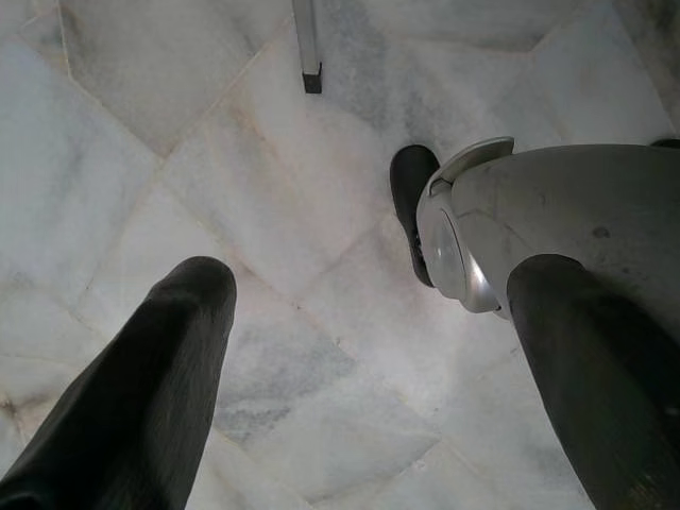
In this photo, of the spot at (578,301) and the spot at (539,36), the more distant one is the spot at (539,36).
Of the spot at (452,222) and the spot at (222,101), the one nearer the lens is the spot at (452,222).
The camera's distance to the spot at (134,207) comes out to 58.3 centimeters.
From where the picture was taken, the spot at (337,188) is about 56.0 centimeters away.
